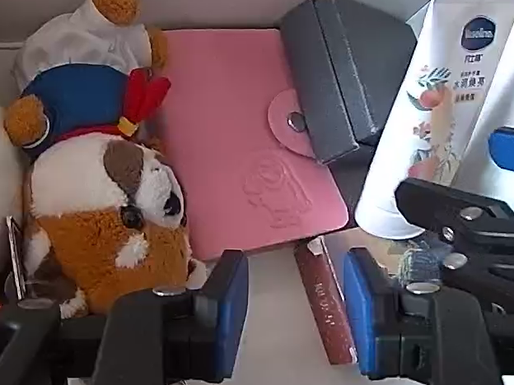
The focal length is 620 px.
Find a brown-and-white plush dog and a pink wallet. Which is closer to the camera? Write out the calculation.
Brown-and-white plush dog: at (103, 201), depth: about 17.5 cm
Pink wallet: at (247, 132), depth: about 26.0 cm
Comparison: 17.5 < 26.0
Closer to the camera: brown-and-white plush dog
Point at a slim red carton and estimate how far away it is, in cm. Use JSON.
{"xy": [323, 300], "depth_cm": 25.1}
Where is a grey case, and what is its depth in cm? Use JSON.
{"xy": [346, 74], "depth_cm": 26.3}
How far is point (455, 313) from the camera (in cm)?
9.4
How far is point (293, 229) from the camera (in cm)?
25.0
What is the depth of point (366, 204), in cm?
25.5
